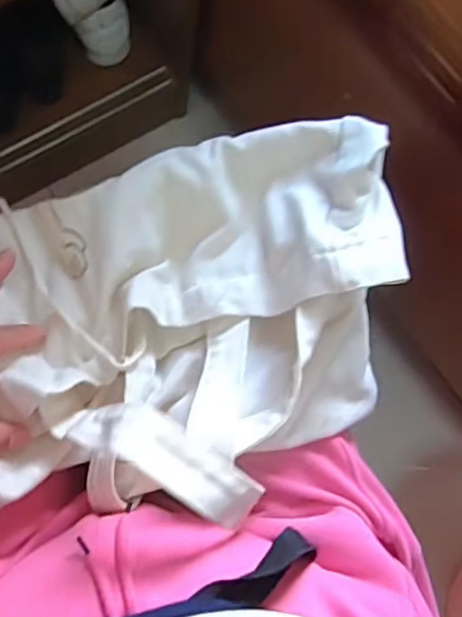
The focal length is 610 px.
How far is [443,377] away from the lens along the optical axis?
853 mm

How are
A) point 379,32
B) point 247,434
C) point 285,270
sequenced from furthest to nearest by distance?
point 379,32 > point 285,270 > point 247,434

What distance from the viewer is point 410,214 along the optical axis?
75.0 cm

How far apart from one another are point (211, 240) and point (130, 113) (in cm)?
53.1

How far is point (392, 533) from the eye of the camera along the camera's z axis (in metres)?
0.417

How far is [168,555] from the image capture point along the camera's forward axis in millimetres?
351

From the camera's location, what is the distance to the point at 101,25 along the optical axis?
0.812 m

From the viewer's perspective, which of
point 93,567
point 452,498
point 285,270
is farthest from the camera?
point 452,498

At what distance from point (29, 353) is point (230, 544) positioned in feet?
0.582

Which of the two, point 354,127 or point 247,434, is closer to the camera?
point 247,434

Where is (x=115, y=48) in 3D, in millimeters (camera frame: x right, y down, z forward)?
(-163, -358, 850)

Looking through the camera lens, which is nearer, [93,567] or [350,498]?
[93,567]

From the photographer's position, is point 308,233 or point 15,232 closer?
point 308,233

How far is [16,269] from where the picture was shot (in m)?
0.418

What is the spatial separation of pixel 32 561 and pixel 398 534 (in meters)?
0.239

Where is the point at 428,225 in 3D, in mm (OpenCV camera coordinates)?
(218, -92, 738)

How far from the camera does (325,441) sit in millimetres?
422

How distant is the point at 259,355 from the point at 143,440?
116mm

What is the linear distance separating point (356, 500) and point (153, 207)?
237mm

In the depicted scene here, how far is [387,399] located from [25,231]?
666mm

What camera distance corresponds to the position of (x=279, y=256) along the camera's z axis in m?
0.408

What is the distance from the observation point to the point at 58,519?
15.67 inches

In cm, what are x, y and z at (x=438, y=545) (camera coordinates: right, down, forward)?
(27.8, 32.7, 87.5)
